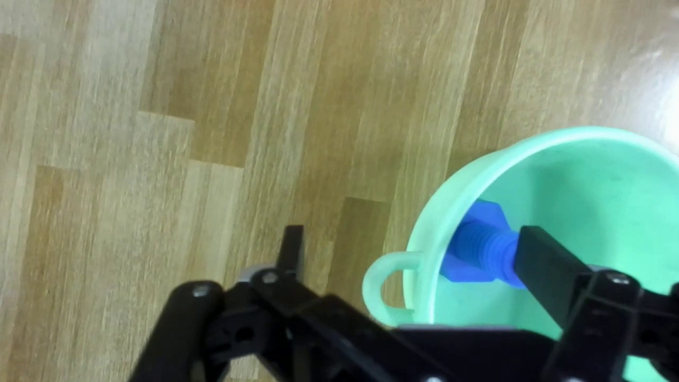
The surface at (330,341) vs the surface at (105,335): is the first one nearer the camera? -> Yes
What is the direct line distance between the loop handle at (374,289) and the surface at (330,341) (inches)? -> 4.0 inches
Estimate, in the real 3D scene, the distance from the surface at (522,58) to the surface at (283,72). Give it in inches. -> 5.4 inches
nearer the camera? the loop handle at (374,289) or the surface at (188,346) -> The surface at (188,346)
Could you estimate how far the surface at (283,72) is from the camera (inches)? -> 8.0 inches
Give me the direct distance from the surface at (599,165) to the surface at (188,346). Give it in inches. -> 7.7 inches
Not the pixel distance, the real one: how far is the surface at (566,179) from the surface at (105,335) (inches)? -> 10.2 inches
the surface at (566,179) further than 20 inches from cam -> No
